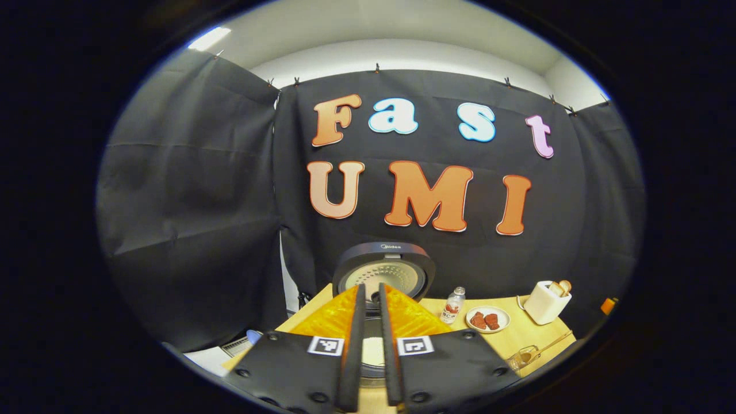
How far into the scene is the surface at 234,305, counting from the camera?
Answer: approximately 624 mm
Please report the distance between the lens and the surface at 305,278.
Answer: approximately 1058 mm
which one closer to camera, the surface at 428,195 or the surface at 318,317?
Answer: the surface at 318,317
Please report the distance between the lens and the surface at 271,240.
Answer: approximately 928 mm
Please determine how far apart the surface at 359,223 and the surface at 271,240 are.
Answer: approximately 535 mm
Compute the depth of the surface at 359,223 in camera coordinates.
Answer: approximately 857 mm
How far is the surface at 422,103 from me, looking through this camera?
Answer: approximately 707 mm
